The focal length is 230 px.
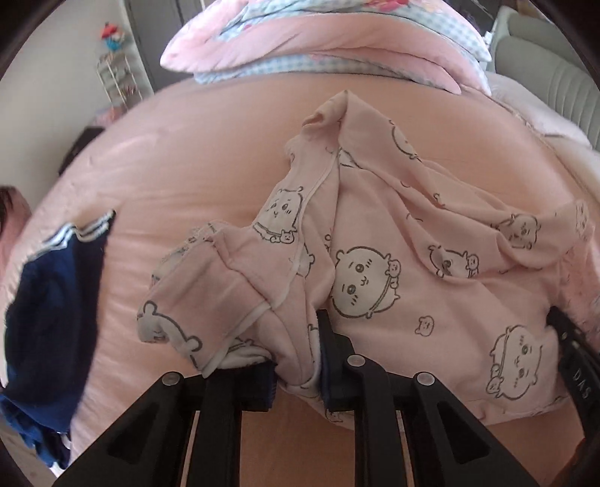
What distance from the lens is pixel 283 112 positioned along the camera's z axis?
315 millimetres

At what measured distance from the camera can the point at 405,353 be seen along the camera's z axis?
95mm

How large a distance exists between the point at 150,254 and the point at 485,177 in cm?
35.8

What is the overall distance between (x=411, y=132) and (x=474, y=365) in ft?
0.936

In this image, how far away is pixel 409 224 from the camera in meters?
0.121

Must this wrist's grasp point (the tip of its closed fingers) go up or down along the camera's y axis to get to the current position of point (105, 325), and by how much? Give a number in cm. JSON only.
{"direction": "down", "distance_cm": 2.4}

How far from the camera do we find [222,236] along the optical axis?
0.265 feet

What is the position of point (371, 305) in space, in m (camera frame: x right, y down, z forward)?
(0.037, 0.025, 0.109)

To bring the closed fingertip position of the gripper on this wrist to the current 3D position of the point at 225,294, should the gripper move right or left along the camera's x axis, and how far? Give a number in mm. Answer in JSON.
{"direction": "left", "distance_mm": 24}

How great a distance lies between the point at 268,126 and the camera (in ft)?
0.946

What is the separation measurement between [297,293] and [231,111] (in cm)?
41.5

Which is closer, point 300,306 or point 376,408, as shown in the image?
point 376,408

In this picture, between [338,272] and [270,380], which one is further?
[338,272]

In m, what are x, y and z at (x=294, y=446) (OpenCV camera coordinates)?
(-0.001, 0.098, 0.089)

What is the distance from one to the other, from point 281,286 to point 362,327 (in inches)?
1.96

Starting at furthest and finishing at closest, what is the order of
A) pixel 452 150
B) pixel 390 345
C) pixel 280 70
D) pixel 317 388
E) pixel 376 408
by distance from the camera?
1. pixel 280 70
2. pixel 452 150
3. pixel 390 345
4. pixel 317 388
5. pixel 376 408

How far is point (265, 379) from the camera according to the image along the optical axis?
0.071 metres

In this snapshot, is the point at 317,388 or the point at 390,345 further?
the point at 390,345

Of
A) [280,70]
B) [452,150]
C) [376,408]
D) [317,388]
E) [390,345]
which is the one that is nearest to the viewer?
[376,408]

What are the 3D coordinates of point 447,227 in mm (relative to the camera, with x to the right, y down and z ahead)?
(90, -17, 116)

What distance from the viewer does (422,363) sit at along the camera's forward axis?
0.298ft

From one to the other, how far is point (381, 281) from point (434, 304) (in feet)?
0.108

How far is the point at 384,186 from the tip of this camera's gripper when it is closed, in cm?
9.6

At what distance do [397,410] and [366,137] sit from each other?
0.155 meters

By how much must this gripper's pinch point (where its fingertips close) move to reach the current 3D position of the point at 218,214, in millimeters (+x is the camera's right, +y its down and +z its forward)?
(-68, -71, 61)

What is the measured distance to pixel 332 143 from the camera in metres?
0.155

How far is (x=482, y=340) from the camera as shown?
8.9cm
